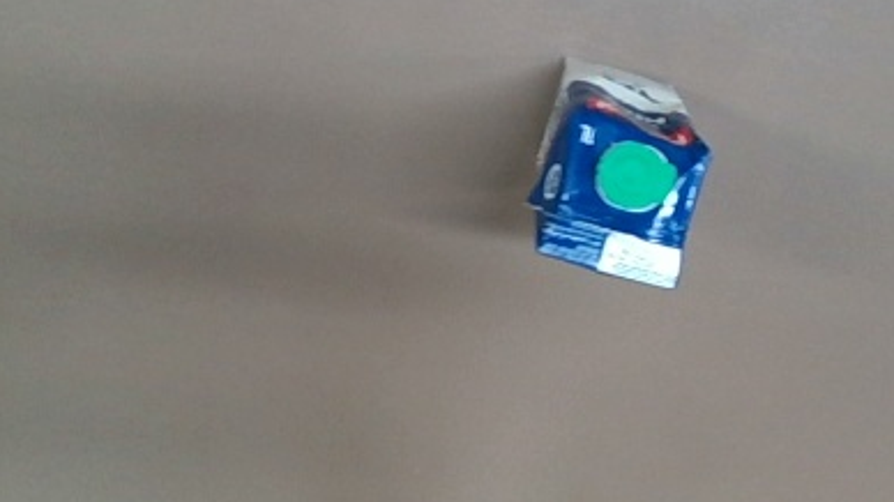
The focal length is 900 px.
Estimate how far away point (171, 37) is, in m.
0.587
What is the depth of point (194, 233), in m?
0.621
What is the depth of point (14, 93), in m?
0.592
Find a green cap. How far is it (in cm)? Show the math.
Position in the image: (632, 173)
Opposite edges: (597, 176), (676, 176)
Size in the image = 676 - 597 = 79 px
True size ≈ 3.7 cm
Depth = focal length · true size / size in the image = 900 · 3.7 / 79 = 42.2 cm
